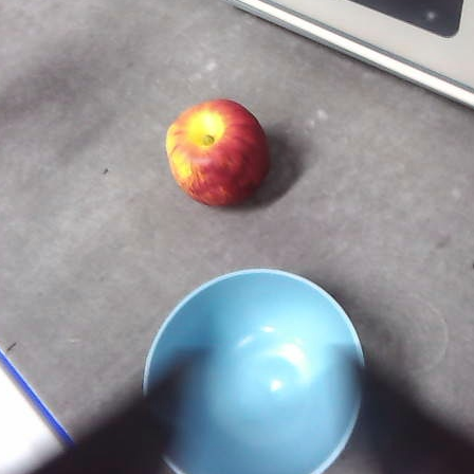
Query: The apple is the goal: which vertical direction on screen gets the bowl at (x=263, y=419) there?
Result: up
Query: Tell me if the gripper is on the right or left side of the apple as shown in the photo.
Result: right
